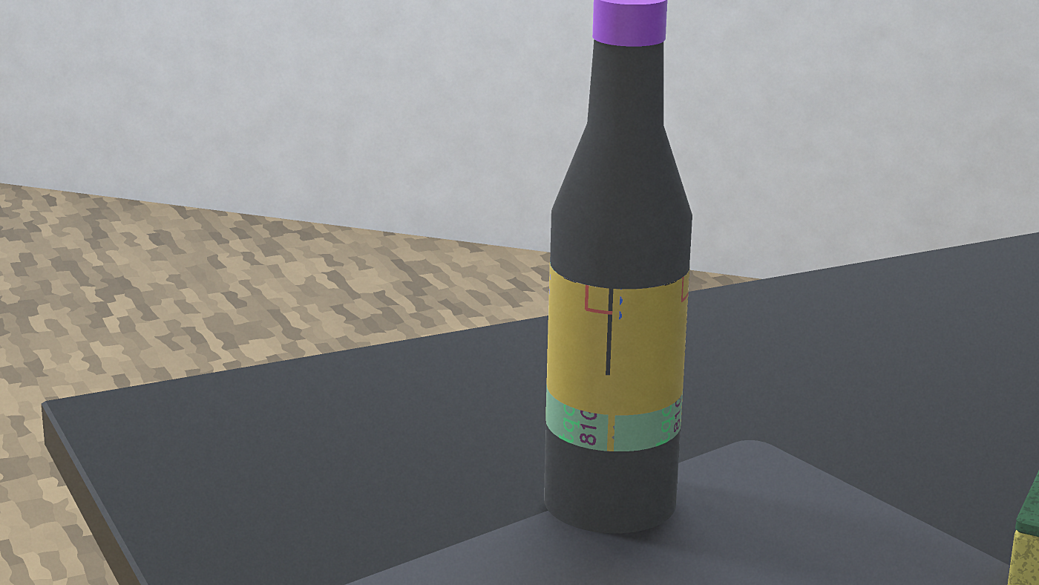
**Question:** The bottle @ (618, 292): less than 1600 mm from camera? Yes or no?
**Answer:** yes

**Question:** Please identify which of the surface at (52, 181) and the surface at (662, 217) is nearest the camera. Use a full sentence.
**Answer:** From the camera's viewpoint, the closer of the surface at (52, 181) and the surface at (662, 217) is the surface at (662, 217).

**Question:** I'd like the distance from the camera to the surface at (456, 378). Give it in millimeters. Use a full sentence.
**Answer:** The range from the camera to the surface at (456, 378) is 947 mm.

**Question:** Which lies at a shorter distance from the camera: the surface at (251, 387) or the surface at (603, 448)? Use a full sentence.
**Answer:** Of the surface at (251, 387) and the surface at (603, 448), the lower depth value goes to the surface at (603, 448).

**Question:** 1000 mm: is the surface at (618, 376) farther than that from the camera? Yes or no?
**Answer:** no

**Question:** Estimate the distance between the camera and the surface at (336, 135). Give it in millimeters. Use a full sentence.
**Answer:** Seen from the camera, the surface at (336, 135) lies at a depth of 3589 mm.

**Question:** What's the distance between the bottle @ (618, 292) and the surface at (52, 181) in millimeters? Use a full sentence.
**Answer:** As the crow flies, the bottle @ (618, 292) to the surface at (52, 181) is 3261 mm.

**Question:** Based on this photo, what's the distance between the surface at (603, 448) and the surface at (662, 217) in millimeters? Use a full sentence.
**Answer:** The distance from the surface at (603, 448) to the surface at (662, 217) is 105 mm.

